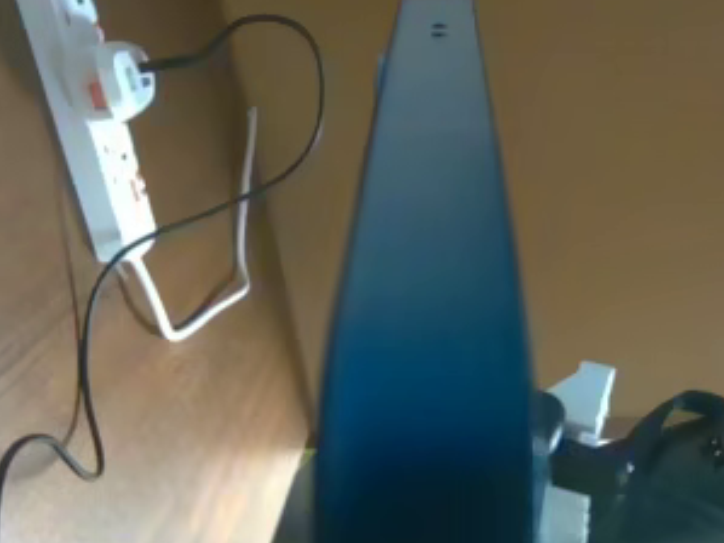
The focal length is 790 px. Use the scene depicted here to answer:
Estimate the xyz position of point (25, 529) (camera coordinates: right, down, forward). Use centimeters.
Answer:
(-19.8, 15.4, 48.0)

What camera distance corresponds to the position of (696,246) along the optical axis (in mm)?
915

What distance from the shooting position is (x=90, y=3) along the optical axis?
22.95 inches

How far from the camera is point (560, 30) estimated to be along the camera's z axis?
85.6cm

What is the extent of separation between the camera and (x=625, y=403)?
102.3 centimetres

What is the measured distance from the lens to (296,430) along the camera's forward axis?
3.360 ft

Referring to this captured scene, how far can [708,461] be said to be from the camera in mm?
277

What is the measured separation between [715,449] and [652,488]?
2.9 centimetres

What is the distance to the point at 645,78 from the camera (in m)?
0.853

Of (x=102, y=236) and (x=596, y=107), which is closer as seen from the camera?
(x=102, y=236)

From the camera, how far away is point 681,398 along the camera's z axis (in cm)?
29.6

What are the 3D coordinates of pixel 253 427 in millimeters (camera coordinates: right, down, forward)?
(-116, 171, 866)

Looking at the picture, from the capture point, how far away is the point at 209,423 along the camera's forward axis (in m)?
0.759

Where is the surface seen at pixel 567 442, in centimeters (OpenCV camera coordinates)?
(5.9, 4.9, 21.9)

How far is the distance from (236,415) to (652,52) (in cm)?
59.2

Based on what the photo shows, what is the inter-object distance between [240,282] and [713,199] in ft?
1.806

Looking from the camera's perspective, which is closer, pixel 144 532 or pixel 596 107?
pixel 144 532

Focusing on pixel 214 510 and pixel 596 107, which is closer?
pixel 214 510

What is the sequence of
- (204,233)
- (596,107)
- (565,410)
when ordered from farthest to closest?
(596,107), (204,233), (565,410)

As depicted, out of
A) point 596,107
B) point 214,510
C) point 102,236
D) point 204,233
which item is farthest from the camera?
point 596,107

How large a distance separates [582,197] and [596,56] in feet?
0.532

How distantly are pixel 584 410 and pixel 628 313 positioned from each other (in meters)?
0.795
